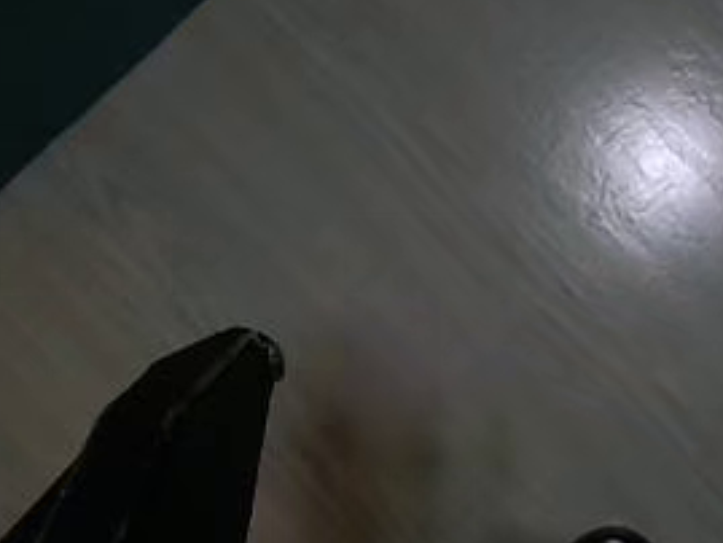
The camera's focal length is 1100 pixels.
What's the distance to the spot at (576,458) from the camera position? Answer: about 63.6 centimetres
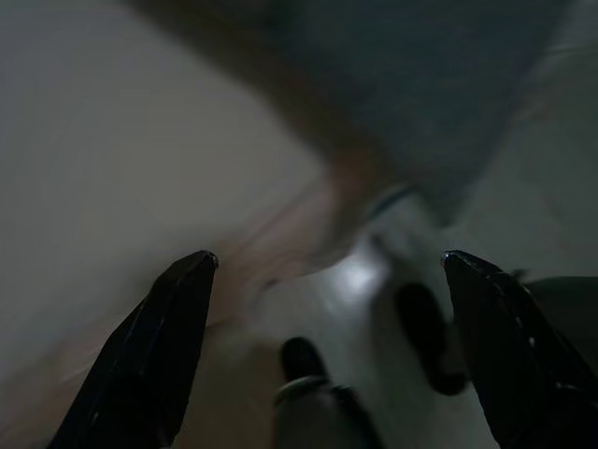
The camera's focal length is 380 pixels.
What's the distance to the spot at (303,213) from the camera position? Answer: about 24.9 centimetres
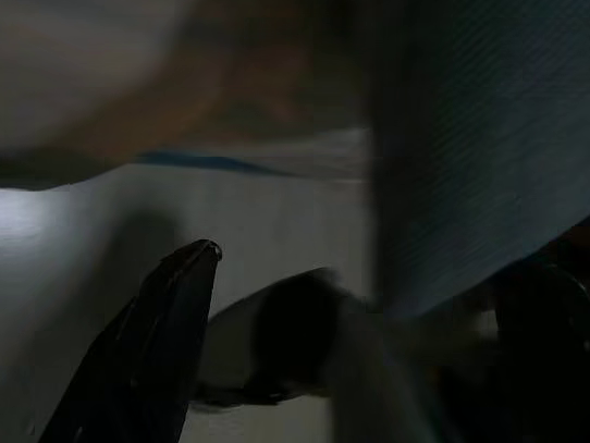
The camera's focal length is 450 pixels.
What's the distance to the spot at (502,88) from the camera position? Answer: about 6.9 centimetres
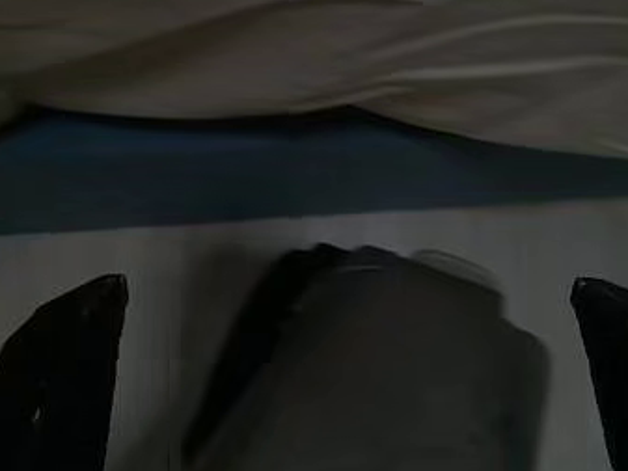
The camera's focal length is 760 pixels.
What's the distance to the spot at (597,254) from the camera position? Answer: about 54.8 centimetres
